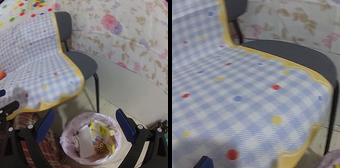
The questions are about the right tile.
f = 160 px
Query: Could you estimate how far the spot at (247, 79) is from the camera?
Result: 0.33 m
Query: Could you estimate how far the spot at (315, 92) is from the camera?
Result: 0.29 m
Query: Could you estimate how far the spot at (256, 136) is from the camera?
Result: 0.22 m
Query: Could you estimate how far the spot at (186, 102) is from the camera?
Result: 0.28 m
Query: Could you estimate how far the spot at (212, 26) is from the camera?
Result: 0.50 m
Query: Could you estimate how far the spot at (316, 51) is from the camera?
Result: 0.42 m
